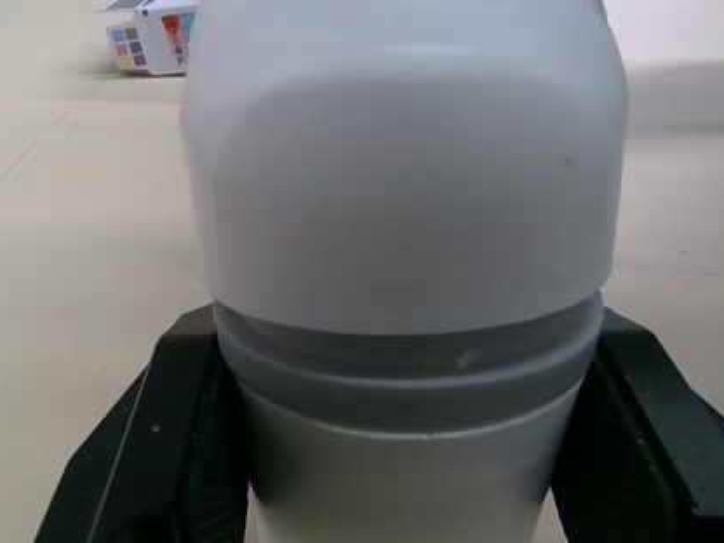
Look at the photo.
As far as I can tell, the surface at (524, 449) is 2.8 inches from the camera.
The straight-line distance between the surface at (524, 449) and the surface at (502, 181) is 1.1 inches.
Along the camera's viewing axis, the closed soap case @ (399, 209) is 2.3 inches out.
Looking through the camera, the surface at (569, 237) is about 2.5 inches away.
Looking through the camera, the surface at (495, 272) is about 2.4 inches away.
Relative to the camera, the surface at (502, 181) sits at a depth of 2.3 inches.
In this image, the depth of the surface at (456, 354) is roughly 2.5 inches.
